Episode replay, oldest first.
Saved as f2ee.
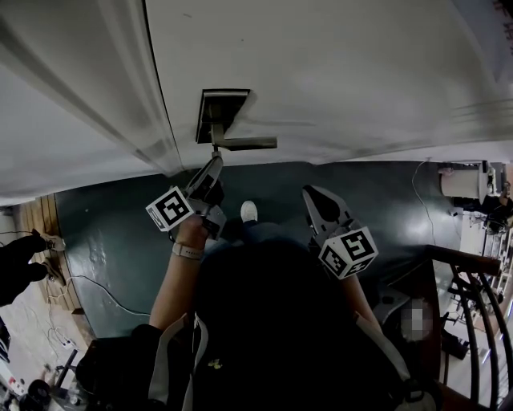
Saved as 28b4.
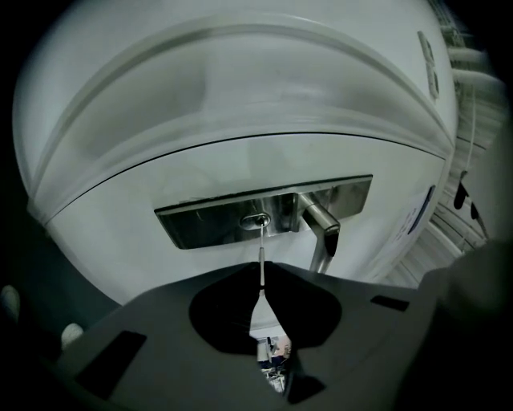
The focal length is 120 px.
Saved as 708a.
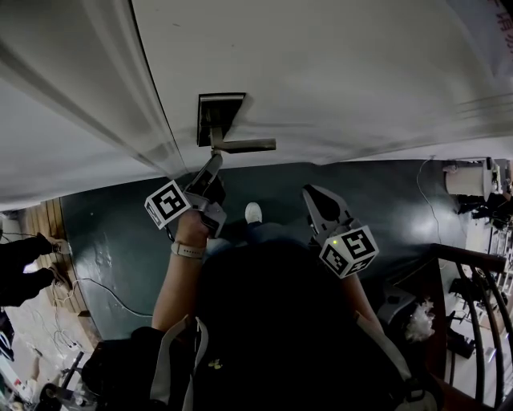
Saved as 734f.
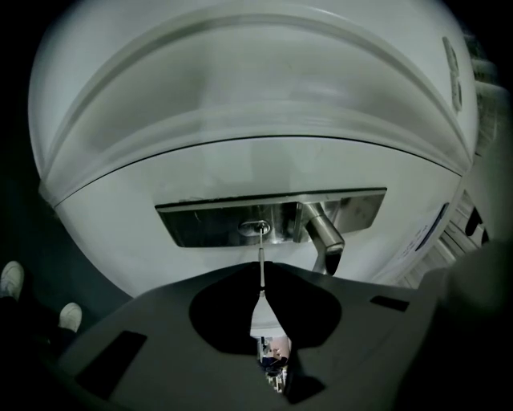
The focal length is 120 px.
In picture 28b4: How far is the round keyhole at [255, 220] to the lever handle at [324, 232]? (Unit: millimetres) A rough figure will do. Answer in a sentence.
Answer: The 3D distance between the round keyhole at [255, 220] and the lever handle at [324, 232] comes to 79 millimetres.
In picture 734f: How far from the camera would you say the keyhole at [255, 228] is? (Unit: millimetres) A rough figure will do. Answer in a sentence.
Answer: Measured from the camera, the keyhole at [255, 228] is 141 millimetres away.
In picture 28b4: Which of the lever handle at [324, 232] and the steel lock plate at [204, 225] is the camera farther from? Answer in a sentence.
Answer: Out of the lever handle at [324, 232] and the steel lock plate at [204, 225], the one further from the camera is the steel lock plate.
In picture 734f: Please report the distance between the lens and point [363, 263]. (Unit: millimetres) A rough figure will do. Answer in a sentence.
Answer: From the lens, point [363, 263] is about 250 millimetres away.
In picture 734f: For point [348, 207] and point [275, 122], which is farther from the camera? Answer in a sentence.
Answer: Of point [348, 207] and point [275, 122], the camera is farther from point [348, 207].
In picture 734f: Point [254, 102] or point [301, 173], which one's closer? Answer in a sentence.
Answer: The nearer to the camera, of point [301, 173] and point [254, 102], is point [254, 102].
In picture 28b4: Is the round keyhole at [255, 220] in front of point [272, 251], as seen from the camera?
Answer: yes
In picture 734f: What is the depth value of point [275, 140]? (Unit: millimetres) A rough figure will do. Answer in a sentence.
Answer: Relative to the camera, point [275, 140] sits at a depth of 102 millimetres.
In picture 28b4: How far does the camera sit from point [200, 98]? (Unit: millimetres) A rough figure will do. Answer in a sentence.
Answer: The z-distance from the camera to point [200, 98] is 80 millimetres.
